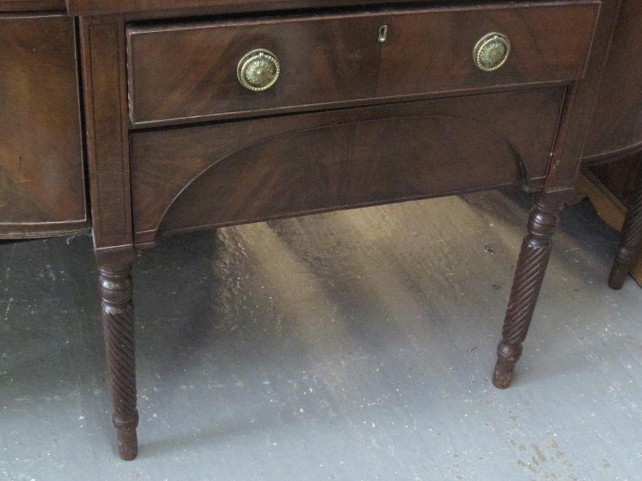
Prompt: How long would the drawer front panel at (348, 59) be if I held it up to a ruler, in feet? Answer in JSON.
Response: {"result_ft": 2.4}

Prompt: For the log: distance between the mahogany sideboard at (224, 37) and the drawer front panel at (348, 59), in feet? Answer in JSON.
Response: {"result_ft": 0.7}

